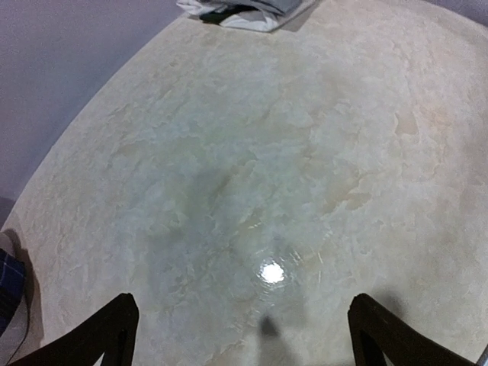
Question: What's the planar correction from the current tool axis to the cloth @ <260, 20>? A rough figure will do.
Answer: Shift 3cm to the right and 17cm up.

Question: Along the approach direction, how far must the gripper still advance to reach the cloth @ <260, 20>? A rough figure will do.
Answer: 39cm or so.

